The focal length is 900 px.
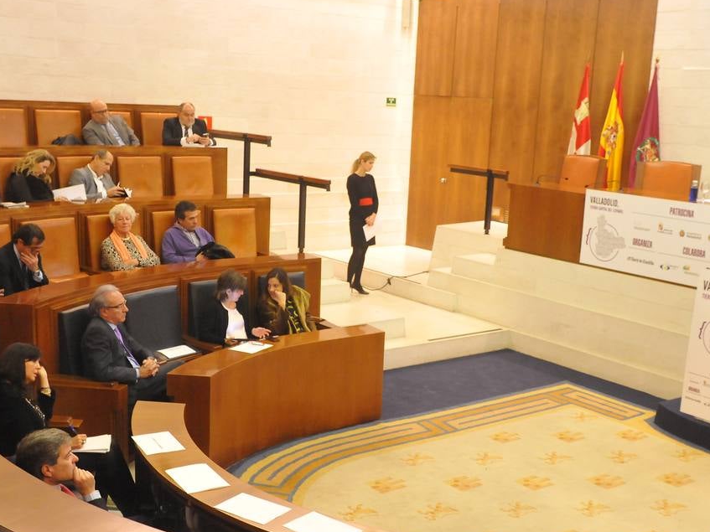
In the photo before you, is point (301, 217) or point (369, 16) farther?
point (369, 16)

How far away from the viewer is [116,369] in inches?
186

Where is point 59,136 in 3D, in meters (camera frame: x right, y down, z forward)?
(-2.62, -1.14, 8.08)

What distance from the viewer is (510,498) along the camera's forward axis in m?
4.83

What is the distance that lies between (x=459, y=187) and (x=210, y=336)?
18.8ft

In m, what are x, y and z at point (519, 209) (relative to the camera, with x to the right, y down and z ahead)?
(1.45, -0.50, 7.94)

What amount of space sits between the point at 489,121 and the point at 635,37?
2.06 m

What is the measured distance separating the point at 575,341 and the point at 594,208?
1.11 m

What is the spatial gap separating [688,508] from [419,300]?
4.30 m

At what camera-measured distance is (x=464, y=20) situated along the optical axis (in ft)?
34.8

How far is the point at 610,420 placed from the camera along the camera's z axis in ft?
20.2

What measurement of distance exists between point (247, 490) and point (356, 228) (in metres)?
5.48

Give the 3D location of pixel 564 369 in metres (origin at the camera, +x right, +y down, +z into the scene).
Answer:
(1.73, 0.85, 7.39)

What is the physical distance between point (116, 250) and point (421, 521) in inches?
108

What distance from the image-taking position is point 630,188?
8142mm

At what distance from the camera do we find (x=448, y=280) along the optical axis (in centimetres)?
867

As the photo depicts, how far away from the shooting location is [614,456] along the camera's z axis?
217 inches

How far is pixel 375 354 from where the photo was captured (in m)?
5.83

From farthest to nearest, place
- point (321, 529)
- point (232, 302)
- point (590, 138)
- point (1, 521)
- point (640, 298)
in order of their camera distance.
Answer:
point (590, 138), point (640, 298), point (232, 302), point (321, 529), point (1, 521)

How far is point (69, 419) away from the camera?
4.11 metres

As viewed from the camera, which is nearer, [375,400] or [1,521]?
[1,521]

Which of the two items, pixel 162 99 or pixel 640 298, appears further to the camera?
pixel 162 99

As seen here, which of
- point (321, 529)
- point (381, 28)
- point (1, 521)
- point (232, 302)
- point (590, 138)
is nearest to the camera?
point (1, 521)
